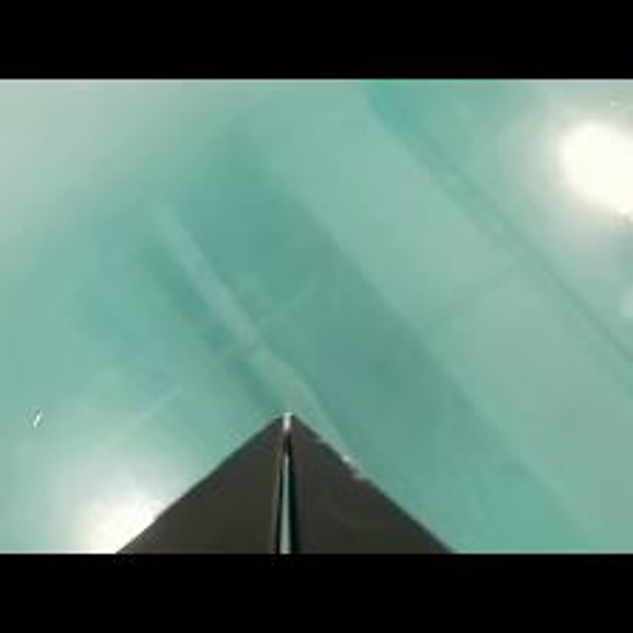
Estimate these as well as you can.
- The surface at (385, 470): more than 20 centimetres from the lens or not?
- yep
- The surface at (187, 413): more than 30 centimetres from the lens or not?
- yep
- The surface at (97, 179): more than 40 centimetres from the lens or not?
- yep
